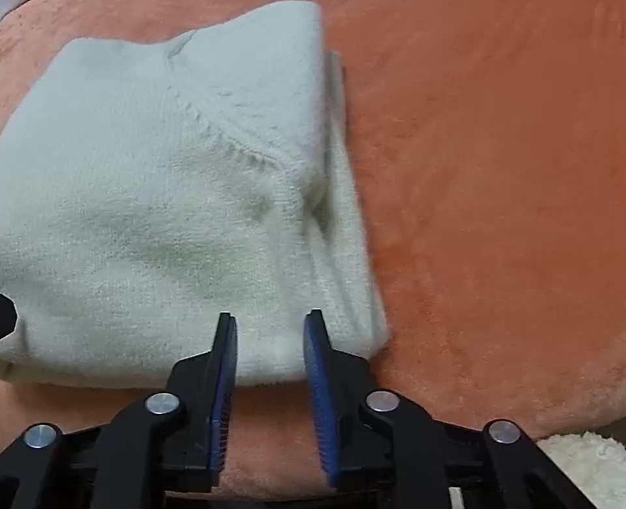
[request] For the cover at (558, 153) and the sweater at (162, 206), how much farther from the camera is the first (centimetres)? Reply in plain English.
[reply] In this image, the cover at (558, 153) is behind the sweater at (162, 206) by roughly 4.5 cm.
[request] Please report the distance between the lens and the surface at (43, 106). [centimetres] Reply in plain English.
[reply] The surface at (43, 106) is at a depth of 20.6 cm.
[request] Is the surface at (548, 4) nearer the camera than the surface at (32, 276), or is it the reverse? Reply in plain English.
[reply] Of the two, the surface at (548, 4) and the surface at (32, 276), the one nearest the camera is the surface at (32, 276).
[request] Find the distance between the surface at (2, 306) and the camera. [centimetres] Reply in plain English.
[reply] Relative to the camera, the surface at (2, 306) sits at a depth of 13.9 cm.
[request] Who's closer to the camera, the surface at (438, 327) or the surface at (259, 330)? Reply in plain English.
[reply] In the comparison between the surface at (438, 327) and the surface at (259, 330), the closer to the camera is the surface at (259, 330).
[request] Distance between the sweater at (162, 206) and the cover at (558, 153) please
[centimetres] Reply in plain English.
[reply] The real-world distance between the sweater at (162, 206) and the cover at (558, 153) is approximately 21.9 cm.
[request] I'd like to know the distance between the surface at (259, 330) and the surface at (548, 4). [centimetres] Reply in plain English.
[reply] The surface at (548, 4) lies at a distance from the surface at (259, 330) of about 37.4 cm.
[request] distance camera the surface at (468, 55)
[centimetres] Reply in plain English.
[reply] The z-distance from the camera to the surface at (468, 55) is 25.6 cm.
